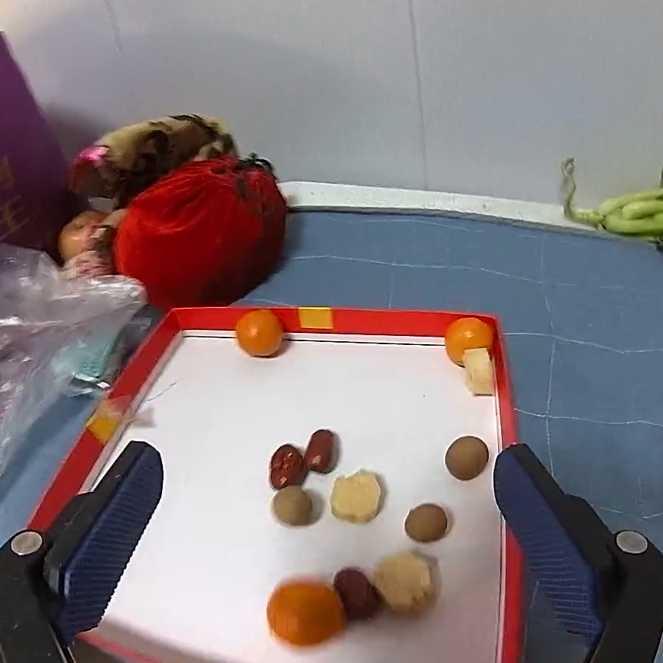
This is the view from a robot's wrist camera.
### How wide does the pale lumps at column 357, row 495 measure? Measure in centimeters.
2.8 centimeters

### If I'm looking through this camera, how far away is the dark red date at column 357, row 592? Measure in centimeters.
18.5 centimeters

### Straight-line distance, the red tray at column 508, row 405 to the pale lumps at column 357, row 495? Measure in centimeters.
10.4 centimeters

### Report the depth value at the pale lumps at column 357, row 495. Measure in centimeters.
22.9 centimeters

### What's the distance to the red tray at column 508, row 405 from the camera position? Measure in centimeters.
25.4 centimeters

